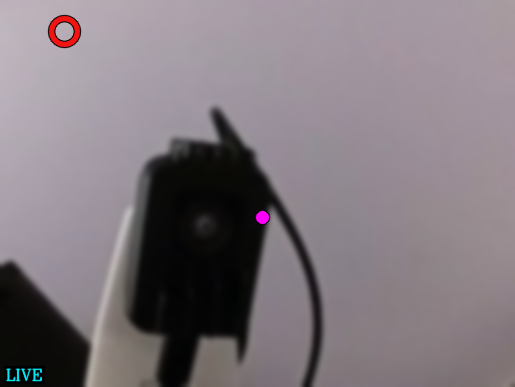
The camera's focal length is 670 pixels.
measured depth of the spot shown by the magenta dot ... 7.3 inches
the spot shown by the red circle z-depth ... 24.8 inches
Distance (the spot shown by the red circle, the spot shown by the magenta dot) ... 20.1 inches
